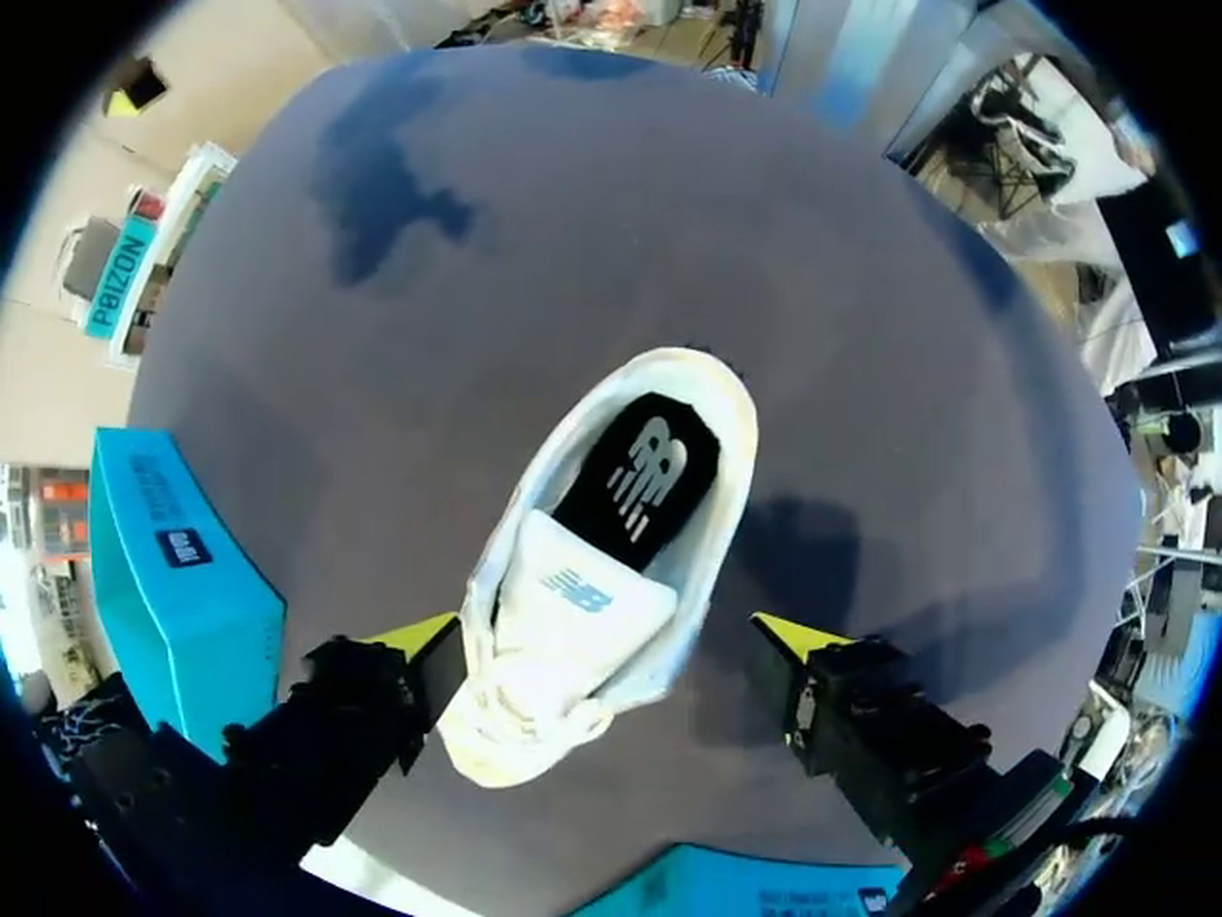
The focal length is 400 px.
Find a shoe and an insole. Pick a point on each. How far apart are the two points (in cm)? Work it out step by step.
Shoe: pixel (592, 581), depth ≈ 14.4 cm
Insole: pixel (646, 472), depth ≈ 20.2 cm
Gap in the image plane ≈ 4.6 cm
Depth gap = 20.2 − 14.4 = 5.8 cm
Straight-line distance = √(gap in the image plane² + depth gap²) = √(4.6² + 5.8²) = 7.4 cm
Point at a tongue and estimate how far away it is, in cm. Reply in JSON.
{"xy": [575, 616], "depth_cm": 14.6}
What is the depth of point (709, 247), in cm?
24.4
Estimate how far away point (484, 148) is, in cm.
26.2
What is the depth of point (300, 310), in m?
0.274
